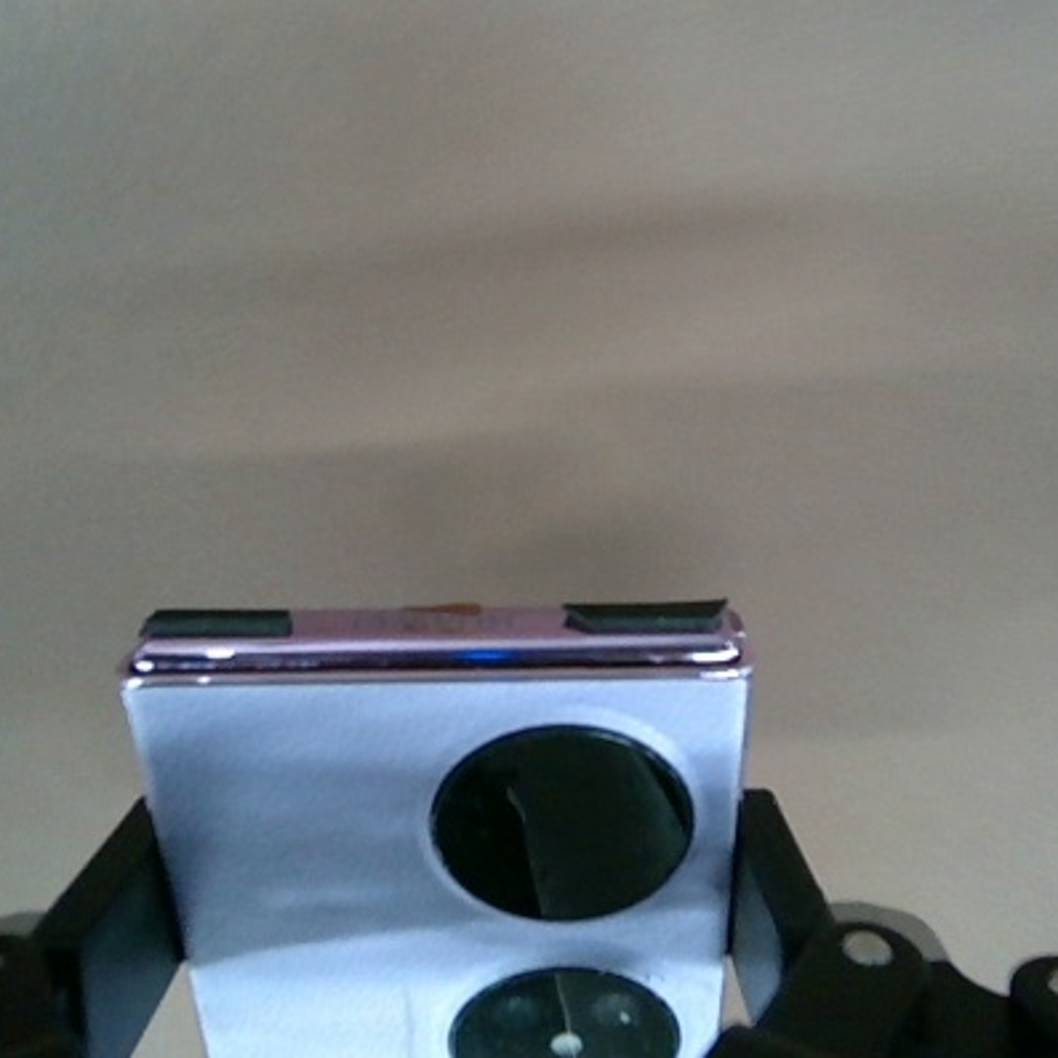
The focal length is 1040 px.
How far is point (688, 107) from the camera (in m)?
0.166
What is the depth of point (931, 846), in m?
0.248
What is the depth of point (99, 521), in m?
0.205
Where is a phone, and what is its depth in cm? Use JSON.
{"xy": [449, 822], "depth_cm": 12.6}
